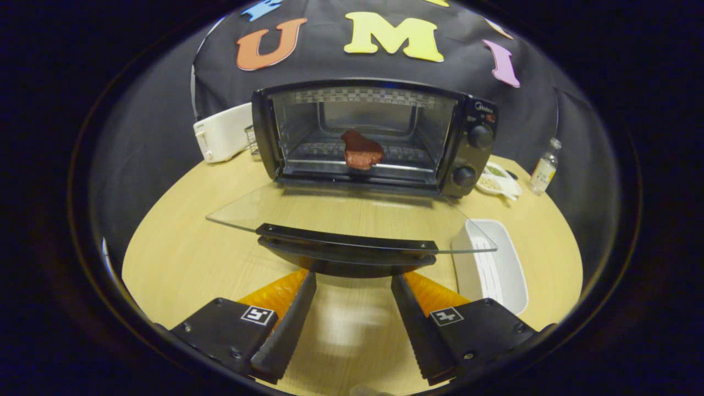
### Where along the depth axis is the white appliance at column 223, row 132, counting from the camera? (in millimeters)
339 mm or so.

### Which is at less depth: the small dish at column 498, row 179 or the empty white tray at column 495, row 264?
Going with the empty white tray.

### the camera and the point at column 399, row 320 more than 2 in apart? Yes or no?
Yes.

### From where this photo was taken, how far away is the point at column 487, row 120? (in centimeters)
Maybe 16.0 cm.

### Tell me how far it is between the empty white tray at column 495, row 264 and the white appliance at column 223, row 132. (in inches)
About 25.5 in apart.

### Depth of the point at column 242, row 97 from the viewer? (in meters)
I'd say 0.462 m.

